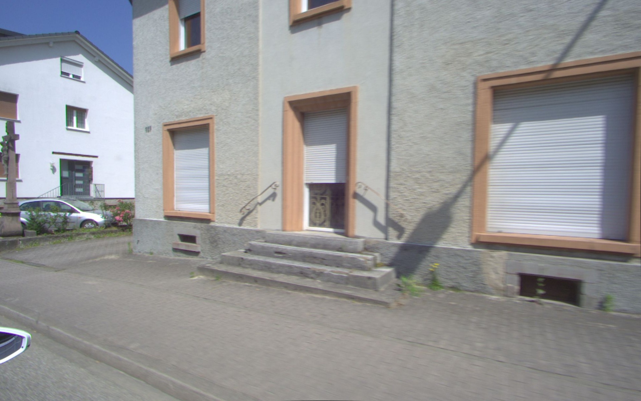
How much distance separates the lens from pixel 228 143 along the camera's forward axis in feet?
23.0

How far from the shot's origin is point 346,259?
5035 mm

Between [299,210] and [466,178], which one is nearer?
[466,178]

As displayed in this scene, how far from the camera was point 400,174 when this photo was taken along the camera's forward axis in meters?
5.14

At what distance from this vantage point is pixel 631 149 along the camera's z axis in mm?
3922

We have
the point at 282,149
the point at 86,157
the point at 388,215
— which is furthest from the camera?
the point at 86,157

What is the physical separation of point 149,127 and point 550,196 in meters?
8.70

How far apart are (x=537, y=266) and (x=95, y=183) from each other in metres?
23.2

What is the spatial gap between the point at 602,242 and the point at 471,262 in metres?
1.49

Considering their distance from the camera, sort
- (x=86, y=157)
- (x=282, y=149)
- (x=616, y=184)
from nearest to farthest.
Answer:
(x=616, y=184)
(x=282, y=149)
(x=86, y=157)

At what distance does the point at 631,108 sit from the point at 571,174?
922 millimetres

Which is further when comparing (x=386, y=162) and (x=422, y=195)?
(x=386, y=162)

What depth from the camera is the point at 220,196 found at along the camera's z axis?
7217 mm

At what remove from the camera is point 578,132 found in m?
4.17

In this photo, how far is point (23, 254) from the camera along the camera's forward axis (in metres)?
9.43

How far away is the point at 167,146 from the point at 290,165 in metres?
3.74

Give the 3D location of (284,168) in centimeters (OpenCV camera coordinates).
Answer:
(-69, -69, 627)

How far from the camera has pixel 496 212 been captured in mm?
4675

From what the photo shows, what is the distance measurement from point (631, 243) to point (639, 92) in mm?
1693

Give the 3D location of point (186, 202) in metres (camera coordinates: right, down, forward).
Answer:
(-3.31, -0.11, 8.07)

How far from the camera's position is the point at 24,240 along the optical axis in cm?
1031

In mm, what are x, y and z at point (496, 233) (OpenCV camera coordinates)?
(2487, 369, 4630)

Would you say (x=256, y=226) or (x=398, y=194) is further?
(x=256, y=226)
